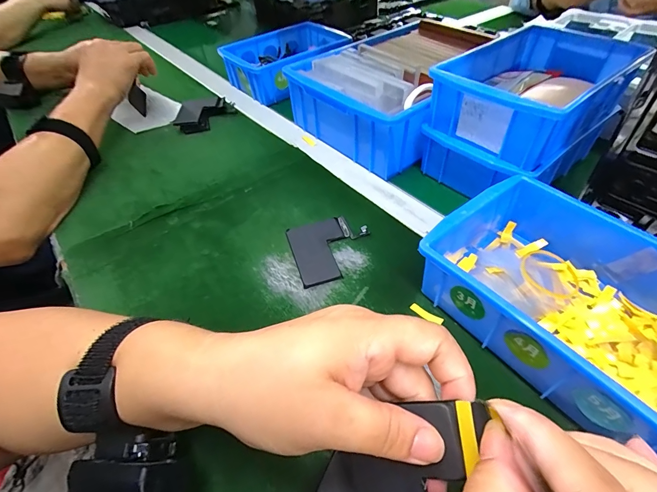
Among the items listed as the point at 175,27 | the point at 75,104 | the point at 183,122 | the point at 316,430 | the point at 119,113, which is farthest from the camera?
the point at 175,27

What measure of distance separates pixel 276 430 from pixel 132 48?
0.60 metres

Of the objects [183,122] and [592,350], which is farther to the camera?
[183,122]

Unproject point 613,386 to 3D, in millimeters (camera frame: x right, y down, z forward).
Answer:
(150, 74, 178)

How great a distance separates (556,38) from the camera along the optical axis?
0.39 meters

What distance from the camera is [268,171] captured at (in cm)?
43.3

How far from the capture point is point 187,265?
331 mm

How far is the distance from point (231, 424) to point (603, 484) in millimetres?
125

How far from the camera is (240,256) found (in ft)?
1.13

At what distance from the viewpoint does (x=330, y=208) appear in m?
0.37

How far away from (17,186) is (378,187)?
38.9cm

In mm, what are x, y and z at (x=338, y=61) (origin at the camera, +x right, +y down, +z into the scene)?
(14, -261, 476)

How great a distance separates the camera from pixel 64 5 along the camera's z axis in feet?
3.40

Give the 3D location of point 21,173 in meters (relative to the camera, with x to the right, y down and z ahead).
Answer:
(-0.329, -0.078, 0.364)

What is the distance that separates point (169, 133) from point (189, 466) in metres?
0.47

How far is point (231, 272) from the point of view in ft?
1.07

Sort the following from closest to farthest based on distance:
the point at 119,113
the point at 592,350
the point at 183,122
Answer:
1. the point at 592,350
2. the point at 183,122
3. the point at 119,113

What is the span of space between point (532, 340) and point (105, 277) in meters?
0.37

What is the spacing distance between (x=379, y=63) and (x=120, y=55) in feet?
1.26

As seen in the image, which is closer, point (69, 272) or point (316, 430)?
point (316, 430)

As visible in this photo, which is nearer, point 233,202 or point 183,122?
point 233,202

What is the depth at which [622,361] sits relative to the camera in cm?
22.4

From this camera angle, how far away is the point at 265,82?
0.56m
